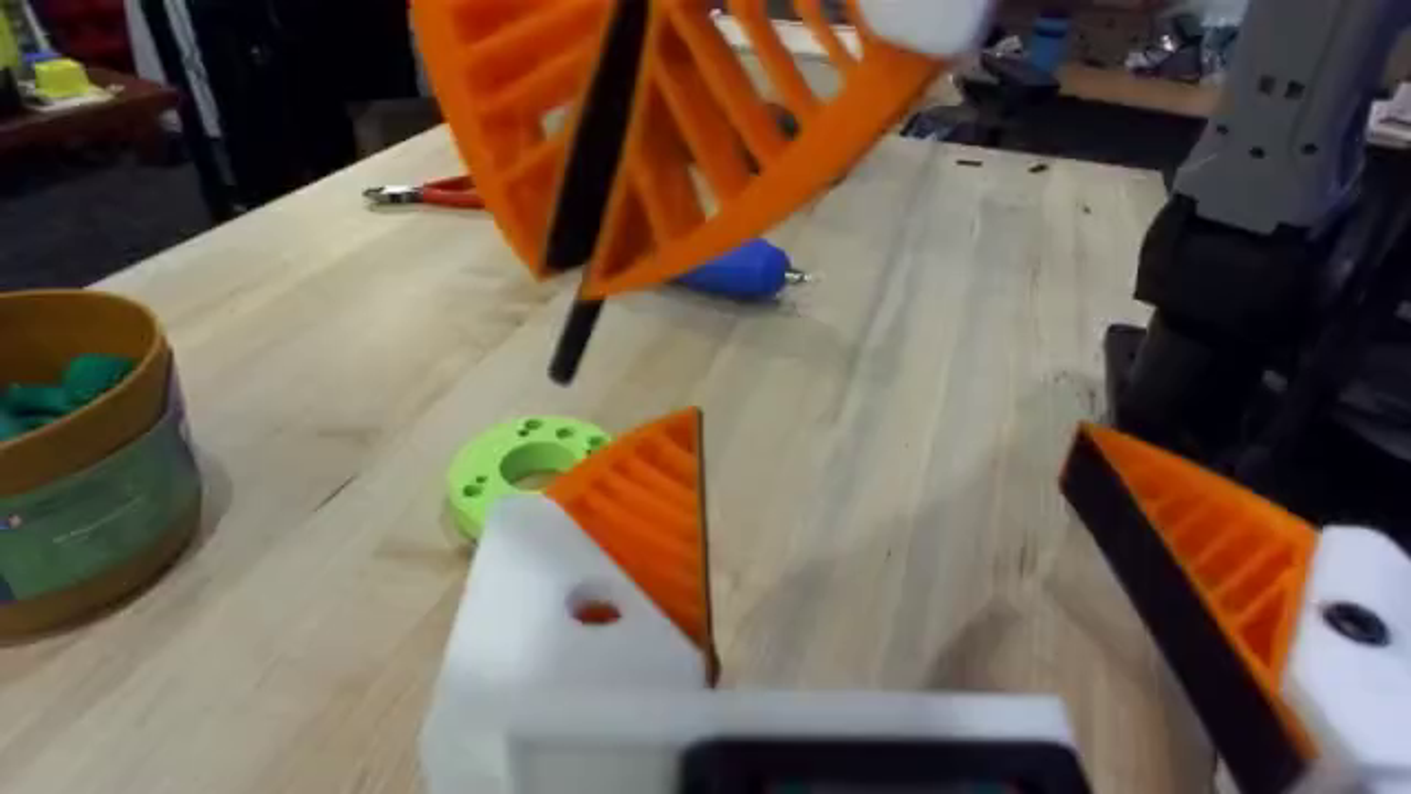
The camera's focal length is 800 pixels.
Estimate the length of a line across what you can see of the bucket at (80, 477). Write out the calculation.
Real span ~ 14.6 cm
Opposite edges: (101, 292), (101, 612)
Span in the image = 612 - 292 = 320 px
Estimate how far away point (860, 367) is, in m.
0.53
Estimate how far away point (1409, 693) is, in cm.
12.6
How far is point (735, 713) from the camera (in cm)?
9.3
